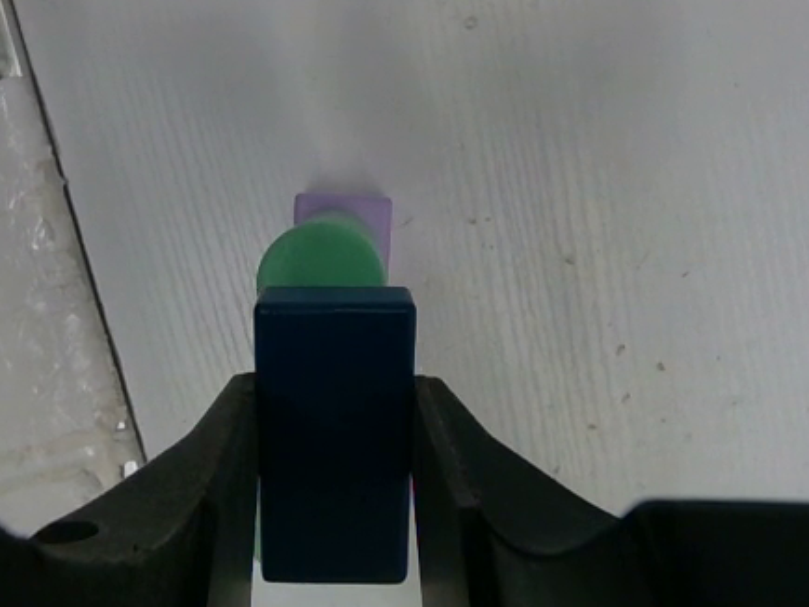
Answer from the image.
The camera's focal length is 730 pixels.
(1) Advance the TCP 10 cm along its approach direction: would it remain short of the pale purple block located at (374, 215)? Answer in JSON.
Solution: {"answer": false}
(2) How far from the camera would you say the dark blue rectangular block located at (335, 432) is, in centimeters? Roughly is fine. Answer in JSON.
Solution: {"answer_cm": 14}
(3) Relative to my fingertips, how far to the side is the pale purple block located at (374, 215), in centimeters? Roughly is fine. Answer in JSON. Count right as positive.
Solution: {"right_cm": 1}
